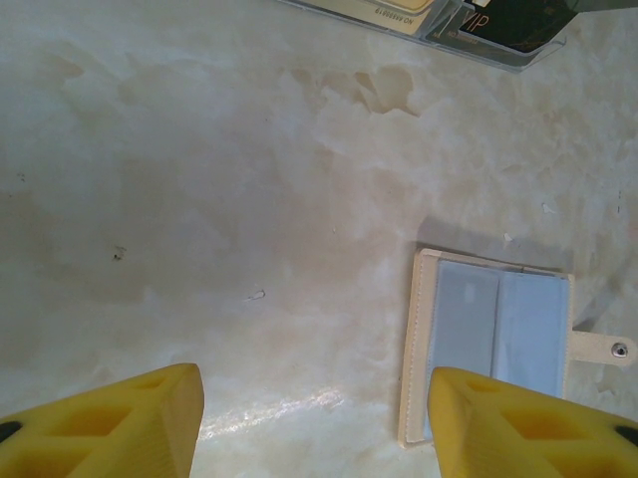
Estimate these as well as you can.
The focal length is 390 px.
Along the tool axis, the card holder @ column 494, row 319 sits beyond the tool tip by 0.12 m.
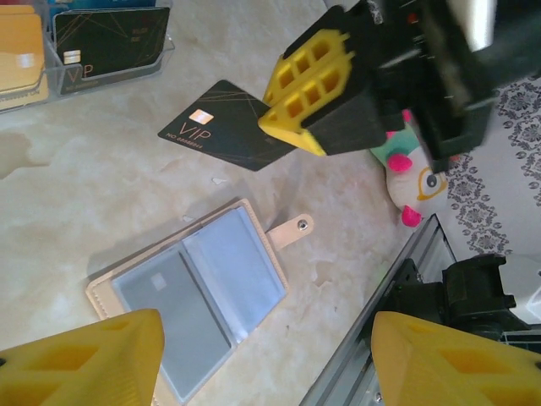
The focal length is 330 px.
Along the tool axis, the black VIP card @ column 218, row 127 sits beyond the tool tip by 0.12 m.
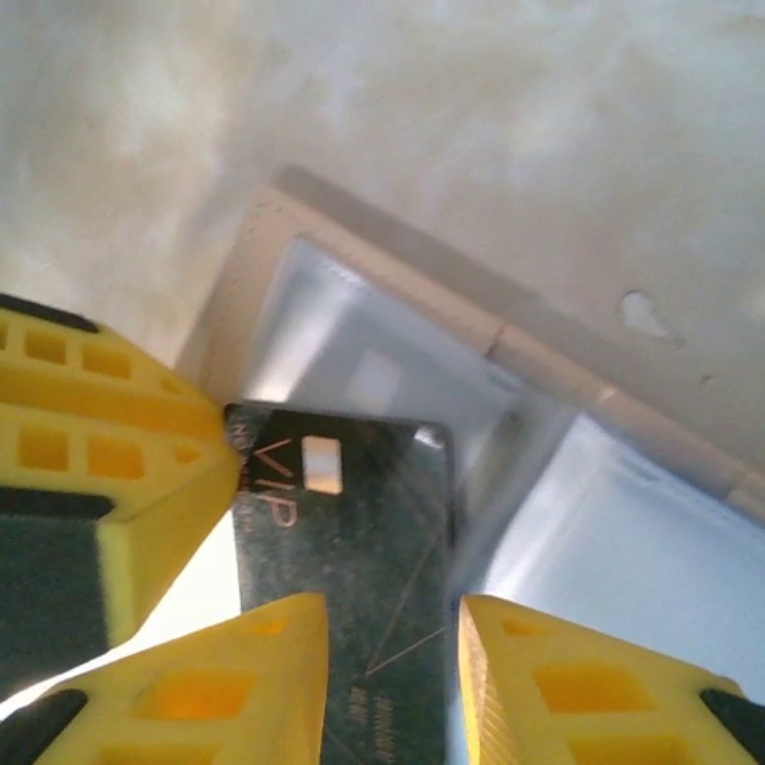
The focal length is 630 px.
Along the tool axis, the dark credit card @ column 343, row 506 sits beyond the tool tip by 0.03 m.
